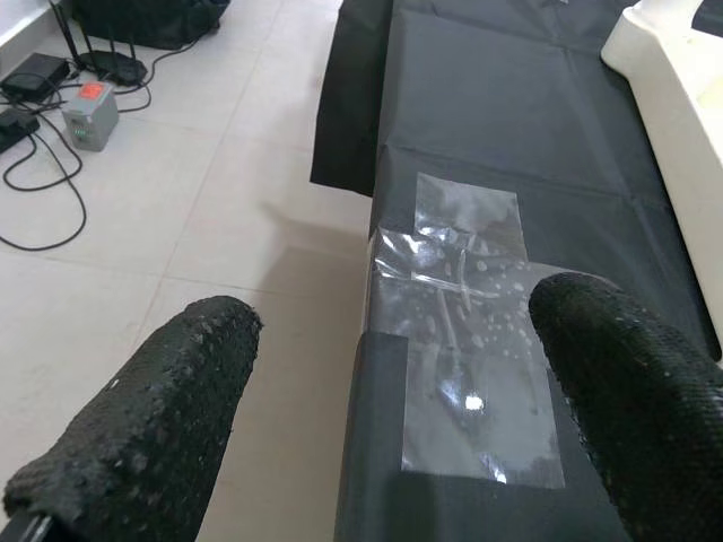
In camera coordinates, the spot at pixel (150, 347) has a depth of 7.5 centimeters.
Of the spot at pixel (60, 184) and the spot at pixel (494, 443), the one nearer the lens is the spot at pixel (494, 443).
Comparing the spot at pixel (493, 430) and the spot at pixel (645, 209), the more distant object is the spot at pixel (645, 209).
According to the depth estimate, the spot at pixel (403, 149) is 31.0 centimeters from the camera.
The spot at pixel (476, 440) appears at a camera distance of 20.4 centimeters.
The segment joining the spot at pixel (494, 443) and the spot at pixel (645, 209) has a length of 22.0 centimeters.
